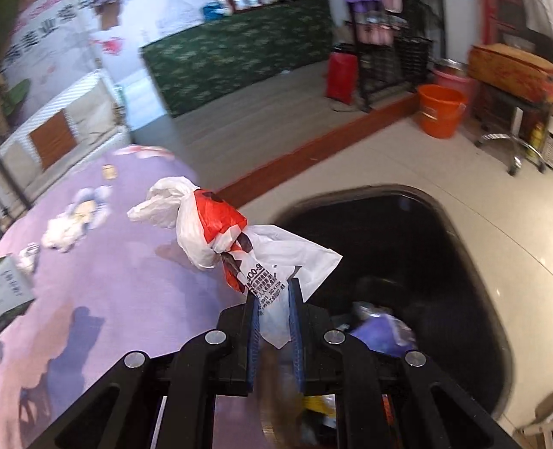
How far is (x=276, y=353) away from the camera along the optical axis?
19.8cm

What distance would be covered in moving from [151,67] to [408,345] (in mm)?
2418

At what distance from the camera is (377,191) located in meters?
0.303

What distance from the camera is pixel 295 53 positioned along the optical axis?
221.6cm

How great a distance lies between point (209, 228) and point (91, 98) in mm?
1960

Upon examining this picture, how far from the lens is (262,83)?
7.174 feet

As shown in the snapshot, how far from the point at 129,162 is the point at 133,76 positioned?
2.382 m

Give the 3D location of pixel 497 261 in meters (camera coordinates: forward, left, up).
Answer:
(0.735, -0.834, -0.140)

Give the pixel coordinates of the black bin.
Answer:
[436,274]

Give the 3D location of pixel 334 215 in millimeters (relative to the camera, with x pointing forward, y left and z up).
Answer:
(318, -71, 11)

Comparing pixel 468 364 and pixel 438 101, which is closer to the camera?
pixel 468 364

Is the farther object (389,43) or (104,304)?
(389,43)

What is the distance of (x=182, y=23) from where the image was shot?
1.926 m

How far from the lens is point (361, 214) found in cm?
31.8

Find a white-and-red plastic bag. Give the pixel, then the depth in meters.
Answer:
(222, 232), 0.116 meters

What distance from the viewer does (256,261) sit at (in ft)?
0.367

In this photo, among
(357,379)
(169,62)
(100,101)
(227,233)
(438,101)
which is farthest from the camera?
(169,62)

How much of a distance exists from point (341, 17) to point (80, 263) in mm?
2979

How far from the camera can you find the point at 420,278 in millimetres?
309
